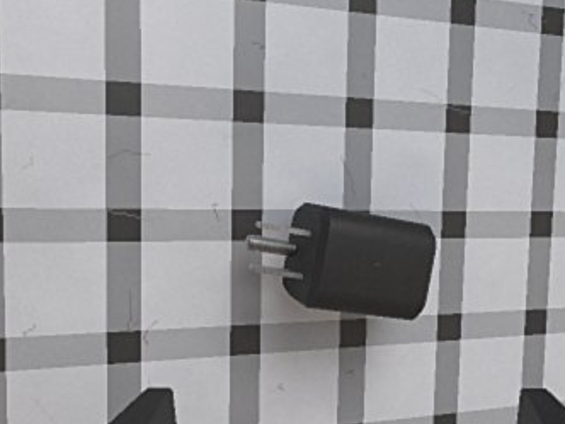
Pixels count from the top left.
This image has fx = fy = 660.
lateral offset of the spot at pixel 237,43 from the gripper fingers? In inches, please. left 1.4 in
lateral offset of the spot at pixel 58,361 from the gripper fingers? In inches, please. left 3.4 in
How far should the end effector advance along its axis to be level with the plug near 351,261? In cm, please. 6.2 cm
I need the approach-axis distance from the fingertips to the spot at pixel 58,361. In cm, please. 5.8 cm
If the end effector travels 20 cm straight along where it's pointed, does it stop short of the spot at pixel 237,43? no
